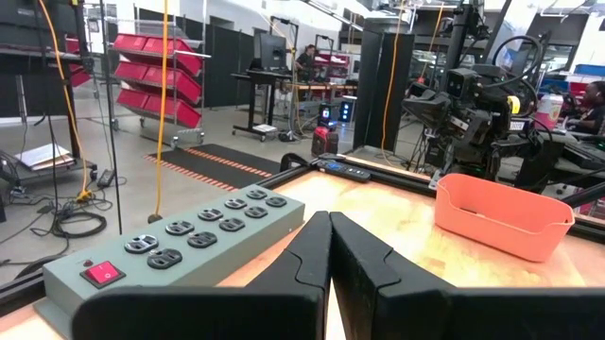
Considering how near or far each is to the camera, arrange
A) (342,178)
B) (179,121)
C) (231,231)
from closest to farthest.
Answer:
1. (231,231)
2. (342,178)
3. (179,121)

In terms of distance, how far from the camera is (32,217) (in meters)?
1.993

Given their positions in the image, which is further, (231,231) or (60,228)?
(60,228)

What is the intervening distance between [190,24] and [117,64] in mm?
1143

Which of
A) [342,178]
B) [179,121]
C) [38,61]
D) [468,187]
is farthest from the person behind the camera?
[179,121]

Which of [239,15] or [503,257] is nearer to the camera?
[503,257]

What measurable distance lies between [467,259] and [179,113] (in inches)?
149.65

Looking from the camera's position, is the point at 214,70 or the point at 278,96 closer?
the point at 214,70

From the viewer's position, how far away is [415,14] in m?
4.801

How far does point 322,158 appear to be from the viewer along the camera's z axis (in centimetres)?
87.8

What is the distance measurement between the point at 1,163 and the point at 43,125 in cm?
142.0

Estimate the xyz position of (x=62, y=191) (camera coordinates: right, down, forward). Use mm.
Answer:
(-1903, 140, 2381)

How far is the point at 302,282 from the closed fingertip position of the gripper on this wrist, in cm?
5.2

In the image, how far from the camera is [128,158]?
3.217 meters

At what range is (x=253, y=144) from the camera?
4.256 meters

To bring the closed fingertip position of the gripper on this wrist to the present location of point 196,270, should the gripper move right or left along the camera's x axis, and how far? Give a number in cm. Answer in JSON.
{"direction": "left", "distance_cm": 12.6}

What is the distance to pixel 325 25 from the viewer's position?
5.216 meters

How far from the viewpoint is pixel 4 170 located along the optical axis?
7.546ft

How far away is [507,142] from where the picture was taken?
71.3 centimetres

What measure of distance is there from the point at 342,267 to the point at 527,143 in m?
0.882

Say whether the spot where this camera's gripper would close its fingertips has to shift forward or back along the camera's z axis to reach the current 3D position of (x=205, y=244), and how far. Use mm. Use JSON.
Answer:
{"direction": "forward", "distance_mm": 258}

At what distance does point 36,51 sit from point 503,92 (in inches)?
111.67

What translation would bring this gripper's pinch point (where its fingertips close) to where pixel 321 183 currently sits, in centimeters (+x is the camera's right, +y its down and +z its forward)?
(3.1, 0.6, 62.8)

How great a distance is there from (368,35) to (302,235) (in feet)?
13.393

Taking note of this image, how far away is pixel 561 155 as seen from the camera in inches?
39.98

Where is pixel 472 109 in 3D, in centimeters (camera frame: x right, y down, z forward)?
(33.5, -12.9, 60.9)

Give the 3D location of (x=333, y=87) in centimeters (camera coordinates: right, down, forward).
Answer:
(46.0, -140.1, 498.0)
